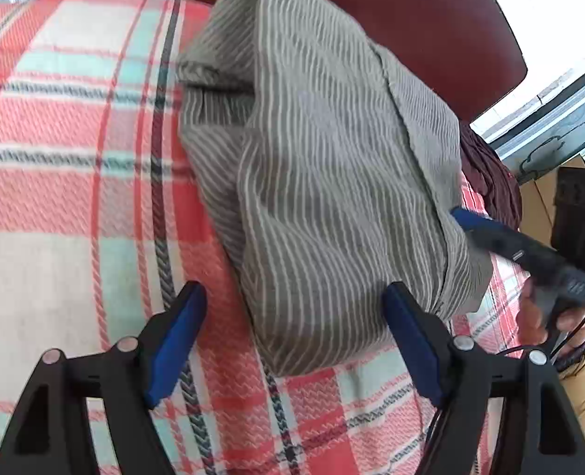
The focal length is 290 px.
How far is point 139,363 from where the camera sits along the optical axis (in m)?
0.07

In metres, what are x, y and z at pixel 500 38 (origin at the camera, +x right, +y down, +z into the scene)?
(0.362, -0.335, 0.305)

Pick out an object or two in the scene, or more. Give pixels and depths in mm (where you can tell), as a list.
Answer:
- red plaid bedspread (48, 199): 97 mm
- grey striped shirt (328, 180)
- maroon cloth (492, 171)

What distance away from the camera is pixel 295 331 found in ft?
0.35

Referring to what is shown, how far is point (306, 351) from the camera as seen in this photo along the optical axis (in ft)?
0.36

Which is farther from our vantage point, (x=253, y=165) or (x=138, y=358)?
(x=253, y=165)

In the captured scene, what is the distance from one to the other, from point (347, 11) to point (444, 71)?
22.5 centimetres

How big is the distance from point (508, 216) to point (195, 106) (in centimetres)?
54.9

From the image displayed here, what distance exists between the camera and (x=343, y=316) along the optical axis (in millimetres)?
114

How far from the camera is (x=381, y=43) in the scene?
0.31m

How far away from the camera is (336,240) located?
0.401ft

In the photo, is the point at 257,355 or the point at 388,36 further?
the point at 388,36

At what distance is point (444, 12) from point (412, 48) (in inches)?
3.12

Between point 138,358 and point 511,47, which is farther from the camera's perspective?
point 511,47

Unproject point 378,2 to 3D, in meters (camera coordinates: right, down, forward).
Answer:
(0.105, -0.284, 0.251)

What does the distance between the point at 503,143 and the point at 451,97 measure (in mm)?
487

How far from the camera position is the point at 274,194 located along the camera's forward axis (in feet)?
0.38

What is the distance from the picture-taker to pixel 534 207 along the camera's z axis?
0.95 metres
